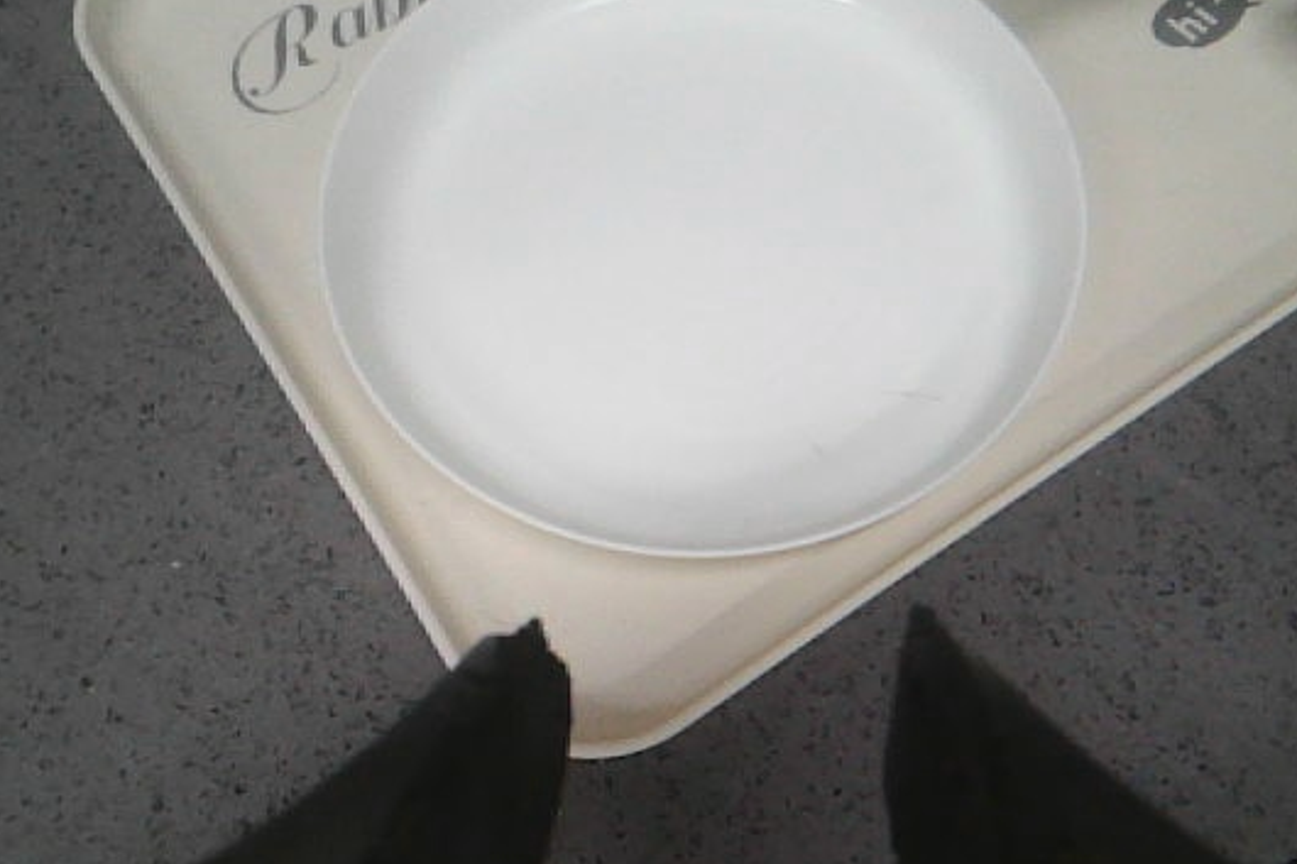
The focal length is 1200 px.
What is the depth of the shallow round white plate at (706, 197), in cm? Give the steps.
Physical size ≈ 18.5 cm
Edge pixels: (324, 234), (1082, 234)
Size in the image = 1082 - 324 = 758 px
Depth = focal length × physical size / size in the image = 1200 × 18.5 / 758 = 29.3 cm
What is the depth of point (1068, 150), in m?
0.303
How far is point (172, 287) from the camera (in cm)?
30.5
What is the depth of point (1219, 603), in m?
0.274
